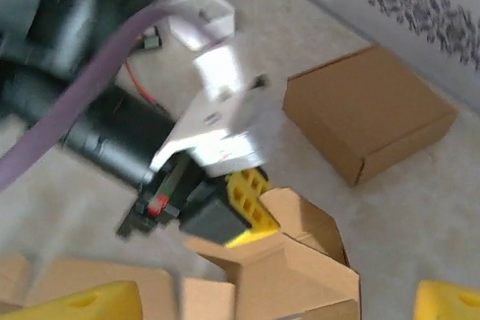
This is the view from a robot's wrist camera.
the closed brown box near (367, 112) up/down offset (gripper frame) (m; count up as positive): -0.093
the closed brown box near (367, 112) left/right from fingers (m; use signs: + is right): 0.109
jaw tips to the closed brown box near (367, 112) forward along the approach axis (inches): 14.9
